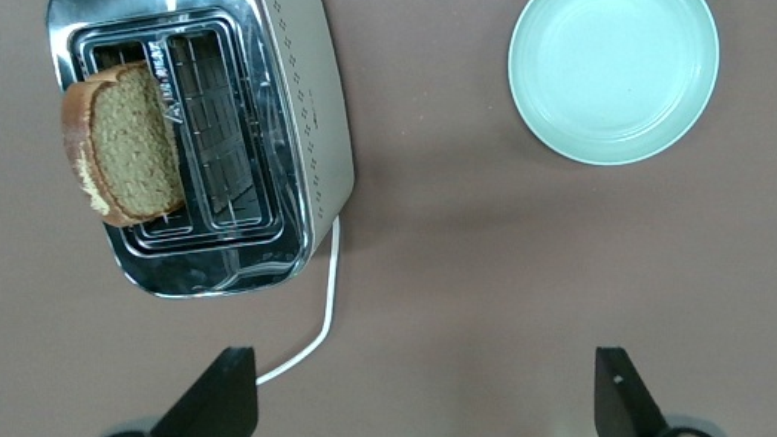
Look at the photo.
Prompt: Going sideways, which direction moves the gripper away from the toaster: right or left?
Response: right

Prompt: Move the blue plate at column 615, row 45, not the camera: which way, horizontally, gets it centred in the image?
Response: left

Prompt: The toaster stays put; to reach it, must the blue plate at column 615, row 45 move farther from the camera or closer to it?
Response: closer

